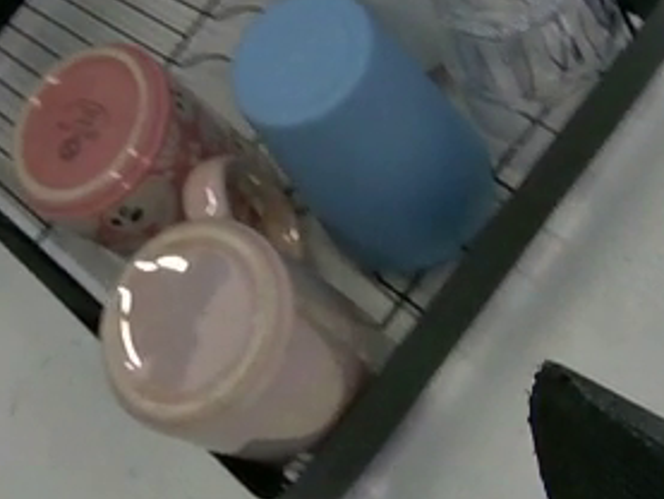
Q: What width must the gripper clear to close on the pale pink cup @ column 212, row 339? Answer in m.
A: ~0.103 m
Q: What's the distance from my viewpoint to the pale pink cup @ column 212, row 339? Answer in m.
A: ~0.342 m
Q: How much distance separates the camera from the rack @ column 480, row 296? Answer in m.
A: ~0.414 m
